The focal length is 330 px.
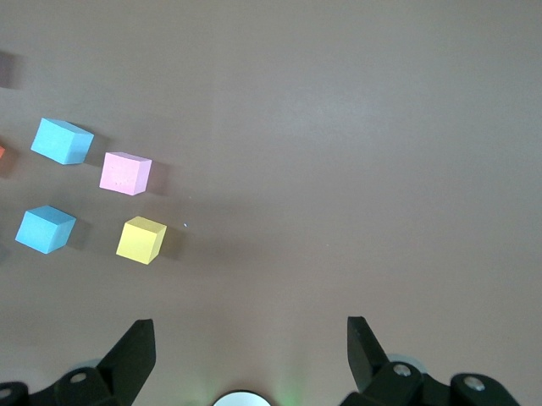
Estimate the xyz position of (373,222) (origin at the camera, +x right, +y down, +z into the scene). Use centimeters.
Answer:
(19.8, 3.5, 64.3)

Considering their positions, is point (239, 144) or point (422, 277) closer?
point (239, 144)

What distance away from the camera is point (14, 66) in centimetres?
59.1

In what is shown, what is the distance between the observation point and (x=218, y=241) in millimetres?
649

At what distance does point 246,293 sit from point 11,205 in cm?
49.1

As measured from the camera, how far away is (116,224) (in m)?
0.642

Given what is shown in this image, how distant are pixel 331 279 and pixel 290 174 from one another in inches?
8.99

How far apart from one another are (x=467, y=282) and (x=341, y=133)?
40.2 cm

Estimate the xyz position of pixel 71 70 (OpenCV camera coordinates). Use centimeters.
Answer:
(-36.8, -24.5, 59.2)

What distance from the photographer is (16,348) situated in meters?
0.686

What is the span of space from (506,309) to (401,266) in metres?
0.245

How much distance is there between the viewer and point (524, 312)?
2.214 ft

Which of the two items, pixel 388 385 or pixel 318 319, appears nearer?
pixel 388 385

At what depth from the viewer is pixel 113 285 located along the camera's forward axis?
664 mm

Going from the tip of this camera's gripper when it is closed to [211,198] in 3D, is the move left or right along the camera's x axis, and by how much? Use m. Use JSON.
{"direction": "left", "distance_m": 0.109}

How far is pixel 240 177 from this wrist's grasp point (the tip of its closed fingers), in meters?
0.480

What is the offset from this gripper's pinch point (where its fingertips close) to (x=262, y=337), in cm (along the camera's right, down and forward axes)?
(-1.2, 21.9, 52.1)

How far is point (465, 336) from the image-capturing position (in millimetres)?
684

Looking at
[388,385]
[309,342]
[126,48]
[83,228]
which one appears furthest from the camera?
[309,342]

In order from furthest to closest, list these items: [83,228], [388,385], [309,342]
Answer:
[309,342] > [83,228] > [388,385]

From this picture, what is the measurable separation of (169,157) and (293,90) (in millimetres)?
264

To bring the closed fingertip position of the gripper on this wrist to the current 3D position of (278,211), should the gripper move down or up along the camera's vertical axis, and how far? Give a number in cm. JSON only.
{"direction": "up", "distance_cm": 4.5}

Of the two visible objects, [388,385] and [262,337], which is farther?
[262,337]

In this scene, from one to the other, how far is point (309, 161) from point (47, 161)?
499mm

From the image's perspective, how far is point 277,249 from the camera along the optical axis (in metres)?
0.652

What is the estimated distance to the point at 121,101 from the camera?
602mm

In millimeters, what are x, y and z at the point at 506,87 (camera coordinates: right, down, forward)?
(431, -216, 599)
